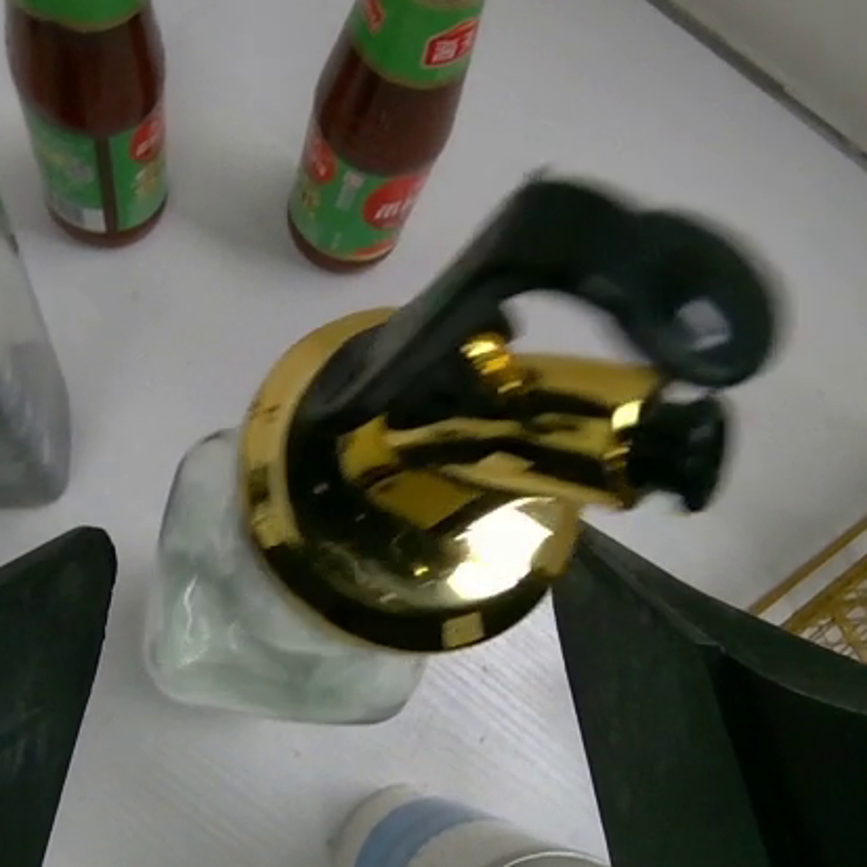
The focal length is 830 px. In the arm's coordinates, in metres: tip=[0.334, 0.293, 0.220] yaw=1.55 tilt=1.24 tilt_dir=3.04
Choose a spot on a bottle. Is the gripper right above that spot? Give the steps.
Bottle: pixel (82, 30)
Spot straight below the gripper: (242, 650)
Offset right in the picture ≈ -0.065 m
Offset up in the picture ≈ 0.166 m
Picture right, in the arm's axes = (cos(yaw), sin(yaw)) = (cos(1.55), sin(1.55)) = (0.021, 1.000)
Picture up, in the arm's axes = (-sin(yaw), cos(yaw)) = (-1.000, 0.021)
Move = offset right × picture right + offset up × picture up = -0.065 × (0.021, 1.000) + 0.166 × (-1.000, 0.021) = (-0.167, -0.062) m
Goal = tip + move = (0.334, 0.293) + (-0.167, -0.062) = (0.167, 0.231) m
Distance to move = √((-0.167)² + (-0.062)²) = 0.178 m
Lined up (within 0.02 m)? 0.178 ≥ 0.02, so no
